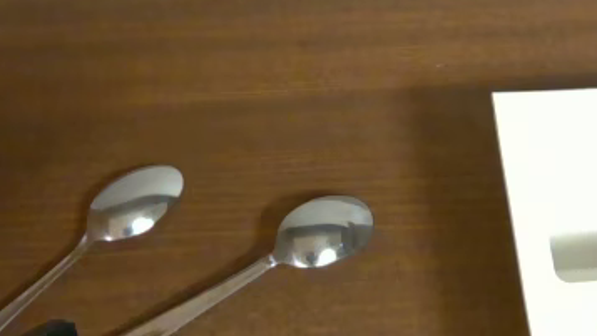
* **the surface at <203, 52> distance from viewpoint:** 0.403 m
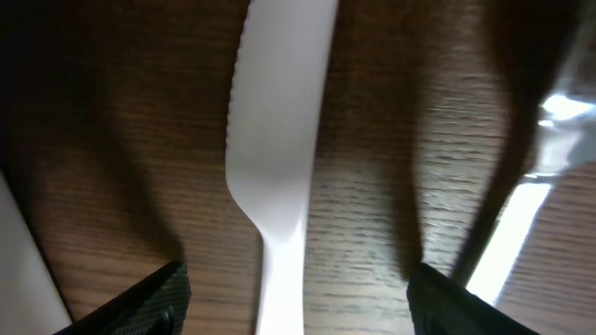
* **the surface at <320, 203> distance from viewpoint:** 0.088 m
